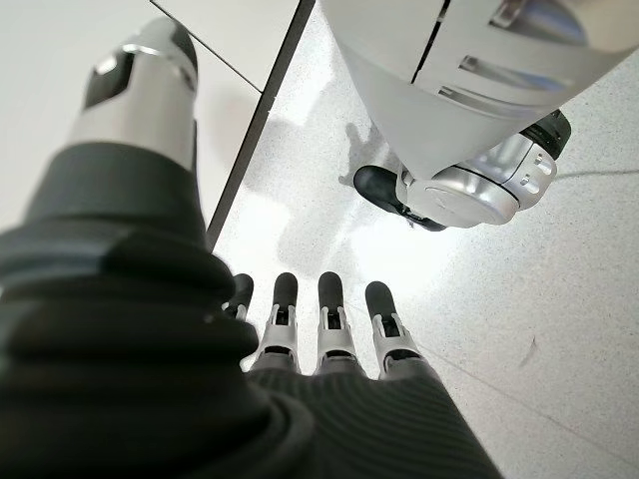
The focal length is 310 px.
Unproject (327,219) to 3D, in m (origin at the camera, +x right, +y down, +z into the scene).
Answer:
(0.062, -0.005, 0.650)

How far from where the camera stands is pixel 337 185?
64.1 centimetres

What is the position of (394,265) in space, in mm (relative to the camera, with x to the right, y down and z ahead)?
(192, 89, 626)

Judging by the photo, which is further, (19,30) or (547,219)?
(547,219)

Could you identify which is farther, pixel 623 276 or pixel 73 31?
pixel 623 276

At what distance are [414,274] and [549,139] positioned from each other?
39.7 centimetres

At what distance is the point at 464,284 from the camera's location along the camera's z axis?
600mm

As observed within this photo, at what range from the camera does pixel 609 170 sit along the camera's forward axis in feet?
1.759

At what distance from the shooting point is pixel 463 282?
0.600 metres

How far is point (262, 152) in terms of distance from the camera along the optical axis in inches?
26.46

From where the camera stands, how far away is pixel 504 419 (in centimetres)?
59.8

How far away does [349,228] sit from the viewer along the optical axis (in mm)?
641

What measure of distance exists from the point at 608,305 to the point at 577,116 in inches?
12.80

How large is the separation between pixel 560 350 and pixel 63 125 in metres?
0.803

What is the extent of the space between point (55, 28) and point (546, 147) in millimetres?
419

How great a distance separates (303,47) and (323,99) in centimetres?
11.1

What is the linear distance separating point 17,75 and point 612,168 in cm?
79.6

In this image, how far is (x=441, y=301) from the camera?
24.05 inches

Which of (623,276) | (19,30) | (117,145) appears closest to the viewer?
(117,145)

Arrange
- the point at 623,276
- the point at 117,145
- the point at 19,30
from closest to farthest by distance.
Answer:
1. the point at 117,145
2. the point at 19,30
3. the point at 623,276

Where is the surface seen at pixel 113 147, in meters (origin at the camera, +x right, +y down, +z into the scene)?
(-0.035, -0.014, 0.061)

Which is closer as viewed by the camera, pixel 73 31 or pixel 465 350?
pixel 73 31

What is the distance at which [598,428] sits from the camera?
0.564 m
